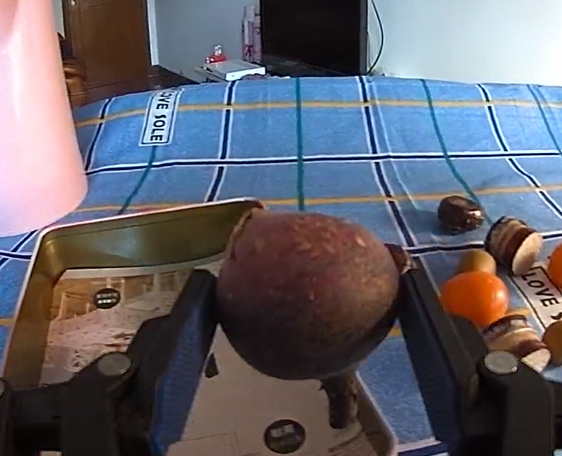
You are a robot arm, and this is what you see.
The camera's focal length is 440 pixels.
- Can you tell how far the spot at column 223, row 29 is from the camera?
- Estimated at 2.874 meters.
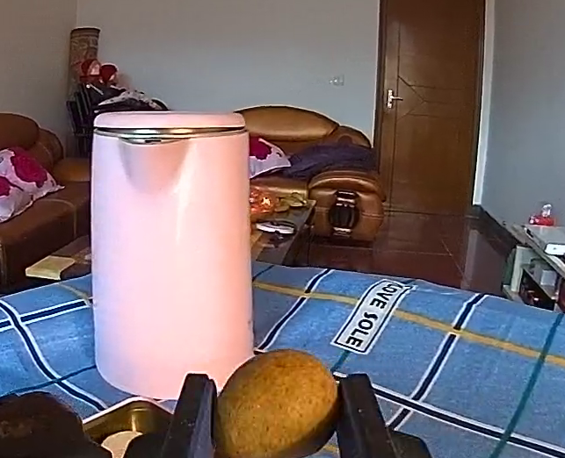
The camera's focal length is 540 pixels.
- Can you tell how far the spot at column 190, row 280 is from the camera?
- Estimated at 0.387 meters.
